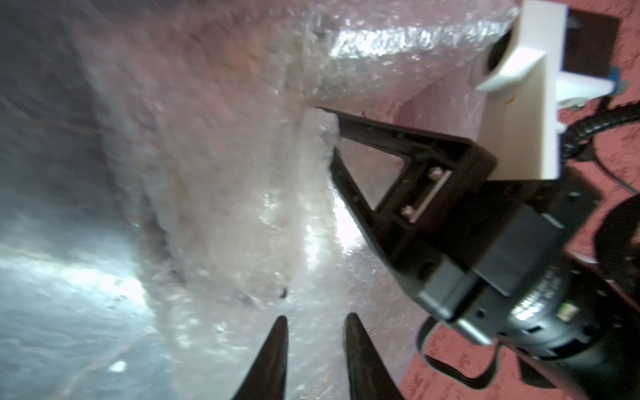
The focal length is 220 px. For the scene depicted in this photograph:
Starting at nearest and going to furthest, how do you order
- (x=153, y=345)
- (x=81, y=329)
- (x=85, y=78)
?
(x=85, y=78) < (x=81, y=329) < (x=153, y=345)

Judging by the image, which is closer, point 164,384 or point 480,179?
point 480,179

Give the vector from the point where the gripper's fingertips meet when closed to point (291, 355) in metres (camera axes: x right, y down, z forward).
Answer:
(-0.024, 0.082, 0.105)

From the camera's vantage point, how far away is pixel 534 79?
0.341 ft

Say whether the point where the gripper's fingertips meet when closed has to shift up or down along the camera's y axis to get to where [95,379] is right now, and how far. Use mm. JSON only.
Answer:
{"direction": "down", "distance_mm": 29}

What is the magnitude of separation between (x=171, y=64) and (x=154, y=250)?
7.6 cm

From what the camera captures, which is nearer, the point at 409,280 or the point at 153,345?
the point at 409,280

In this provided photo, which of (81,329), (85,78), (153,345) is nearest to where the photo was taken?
(85,78)

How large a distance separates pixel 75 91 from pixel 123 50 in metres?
0.02

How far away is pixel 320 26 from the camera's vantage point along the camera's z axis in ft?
0.32

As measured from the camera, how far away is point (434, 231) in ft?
0.33

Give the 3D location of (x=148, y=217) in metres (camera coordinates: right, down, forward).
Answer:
(-0.075, 0.008, 0.098)

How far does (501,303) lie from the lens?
7.9 centimetres

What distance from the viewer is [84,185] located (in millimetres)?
83

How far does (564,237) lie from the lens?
7.9 centimetres

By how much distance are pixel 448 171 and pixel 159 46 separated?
0.421 ft

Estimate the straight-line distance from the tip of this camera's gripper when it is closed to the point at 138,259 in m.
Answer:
0.09

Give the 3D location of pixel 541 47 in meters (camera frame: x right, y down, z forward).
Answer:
(0.101, -0.063, 0.100)

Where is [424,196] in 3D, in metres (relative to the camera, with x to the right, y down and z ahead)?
(0.050, -0.001, 0.106)

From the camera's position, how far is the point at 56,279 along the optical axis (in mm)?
86

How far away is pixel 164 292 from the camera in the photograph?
112 mm

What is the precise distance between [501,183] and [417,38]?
0.07 m

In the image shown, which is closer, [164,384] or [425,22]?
[425,22]

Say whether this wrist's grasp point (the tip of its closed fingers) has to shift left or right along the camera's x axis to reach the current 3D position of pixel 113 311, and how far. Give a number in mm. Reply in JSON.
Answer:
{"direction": "left", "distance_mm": 93}

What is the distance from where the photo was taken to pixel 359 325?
8.5 centimetres

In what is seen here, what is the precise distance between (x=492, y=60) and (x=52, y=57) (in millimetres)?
181

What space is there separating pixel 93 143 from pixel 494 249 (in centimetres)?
14.7
